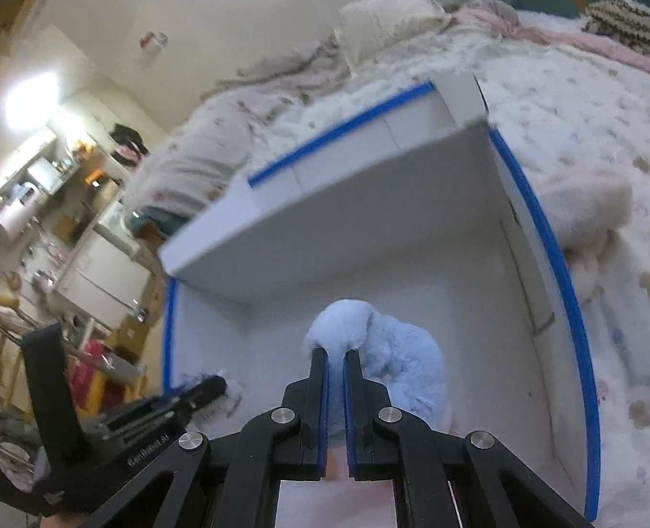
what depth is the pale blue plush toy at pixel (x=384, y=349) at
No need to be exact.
approx. 14 centimeters
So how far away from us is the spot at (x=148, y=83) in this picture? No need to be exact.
approx. 130 centimeters
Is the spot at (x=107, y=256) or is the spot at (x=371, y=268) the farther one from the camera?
the spot at (x=107, y=256)
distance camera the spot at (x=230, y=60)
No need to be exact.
approx. 126 centimeters
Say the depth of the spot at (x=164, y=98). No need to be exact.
approx. 139 centimeters
